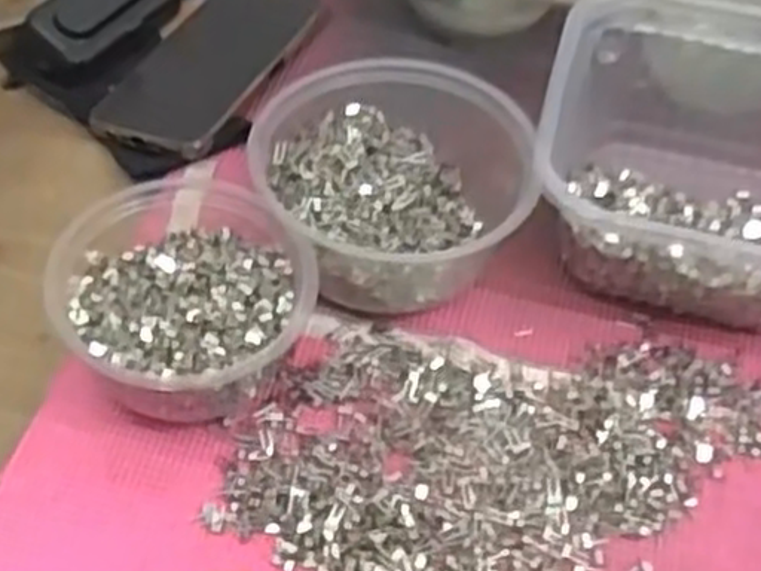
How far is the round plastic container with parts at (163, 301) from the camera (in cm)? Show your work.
Edge pixels: (42, 292), (318, 292)
Physical size ≈ 12.7 cm
Apparent size = 318 - 42 = 276 px
Focal length ≈ 1020 px
Distance from the camera = focal length × physical size / apparent size = 1020 × 12.7 / 276 = 46.9 cm
